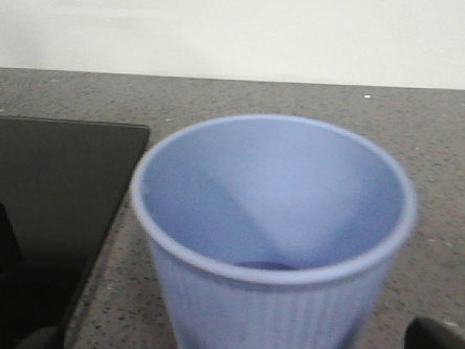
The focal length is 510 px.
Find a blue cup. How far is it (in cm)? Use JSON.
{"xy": [270, 283], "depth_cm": 12.6}
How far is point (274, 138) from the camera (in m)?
0.194
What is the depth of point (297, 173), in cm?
19.6
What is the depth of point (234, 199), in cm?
20.0
